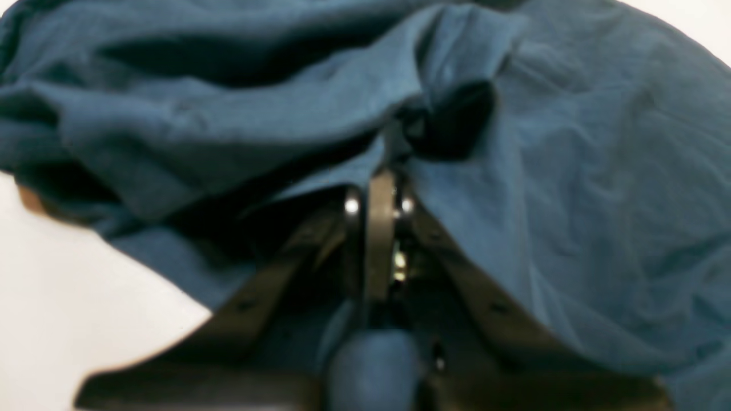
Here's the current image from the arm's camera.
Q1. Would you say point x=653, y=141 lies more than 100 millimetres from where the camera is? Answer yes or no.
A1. yes

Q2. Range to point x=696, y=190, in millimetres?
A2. about 183 millimetres

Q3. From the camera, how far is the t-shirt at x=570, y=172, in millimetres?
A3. about 168 millimetres

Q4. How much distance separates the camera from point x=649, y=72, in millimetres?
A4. about 195 millimetres

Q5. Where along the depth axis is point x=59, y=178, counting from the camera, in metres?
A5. about 0.123 metres

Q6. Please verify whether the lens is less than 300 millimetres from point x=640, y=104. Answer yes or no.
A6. yes

